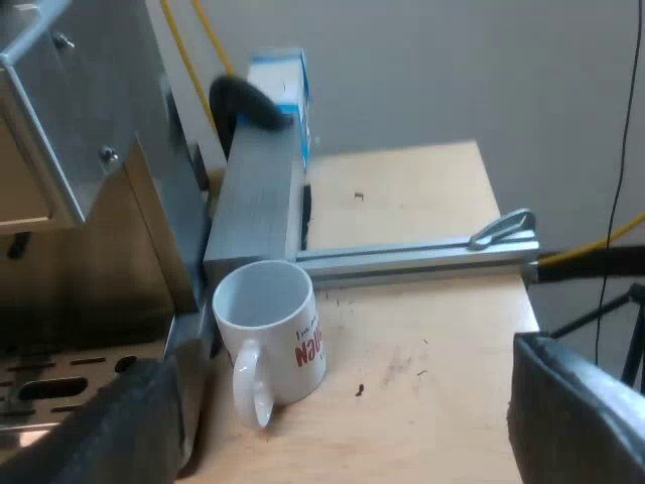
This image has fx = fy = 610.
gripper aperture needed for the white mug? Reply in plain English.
Close to 3.0 in.
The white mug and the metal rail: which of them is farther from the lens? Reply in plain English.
That's the metal rail.
